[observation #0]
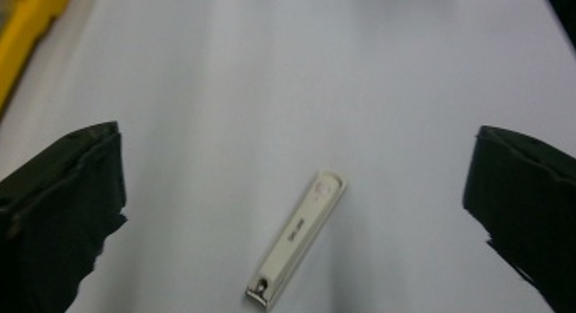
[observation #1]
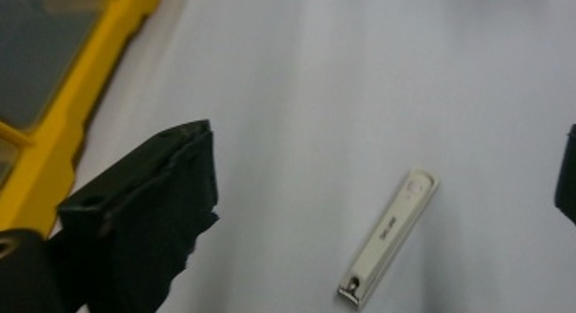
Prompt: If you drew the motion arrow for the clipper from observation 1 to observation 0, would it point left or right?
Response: Left

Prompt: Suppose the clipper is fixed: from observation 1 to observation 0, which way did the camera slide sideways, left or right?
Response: Right

